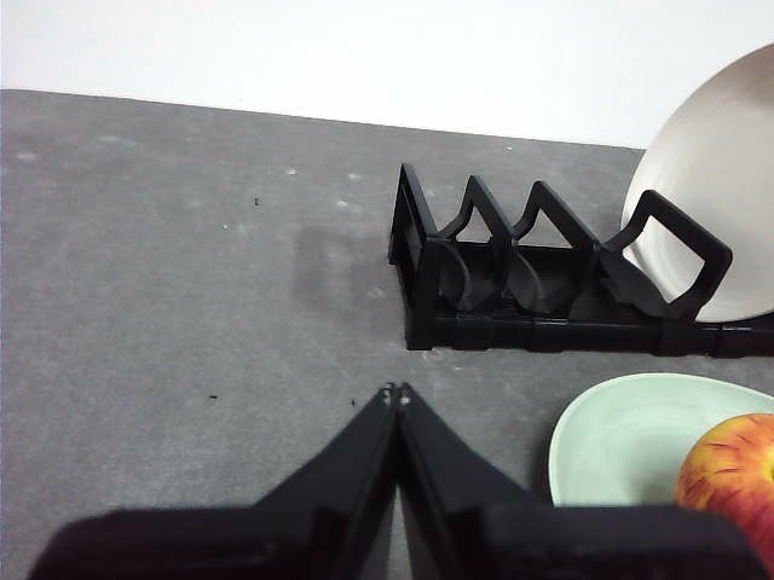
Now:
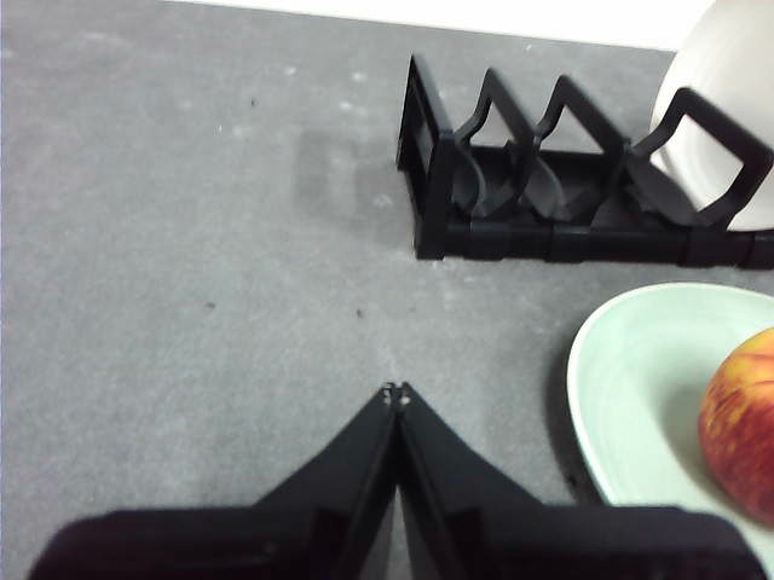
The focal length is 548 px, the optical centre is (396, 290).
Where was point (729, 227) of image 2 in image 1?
[697, 319]
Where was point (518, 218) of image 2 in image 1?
[500, 310]
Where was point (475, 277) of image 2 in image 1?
[463, 366]
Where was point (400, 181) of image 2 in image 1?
[392, 275]
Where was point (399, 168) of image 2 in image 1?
[391, 262]
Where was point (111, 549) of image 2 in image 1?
on the gripper
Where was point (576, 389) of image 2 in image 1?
[557, 476]
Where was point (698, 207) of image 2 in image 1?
[668, 299]
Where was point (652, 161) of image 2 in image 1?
[624, 256]
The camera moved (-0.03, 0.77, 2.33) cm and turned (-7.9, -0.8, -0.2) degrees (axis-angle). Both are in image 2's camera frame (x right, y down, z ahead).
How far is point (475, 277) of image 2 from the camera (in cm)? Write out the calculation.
In image 1: (463, 366)
Lens distortion: small
With the camera's turn undone = (463, 366) rotated by (7.9, 0.8, 0.2) degrees = (470, 290)
Disparity in y = 290 − 277 = 13 px
Pixels from centre = 290 − 290 = 0 px
Depth = (focal length × move down − pixels from centre × move ahead) / disparity = (548 × 0.77 − 0 × 2.33) / 13 = (421.96 − 0) / 13 = 421.96 / 13 = 32.5 cm
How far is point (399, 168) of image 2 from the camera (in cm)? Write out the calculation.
In image 1: (391, 262)
Lens distortion: small
With the camera's turn undone = (391, 262) rotated by (7.9, 0.8, 0.2) degrees = (399, 185)
Disparity in y = 185 − 168 = 17 px
Pixels from centre = 185 − 290 = -105 px
Depth = (focal length × move down − pixels from centre × move ahead) / disparity = (548 × 0.77 − (-105) × 2.33) / 17 = (421.96 − (-244.65)) / 17 = 666.61 / 17 = 39.2 cm
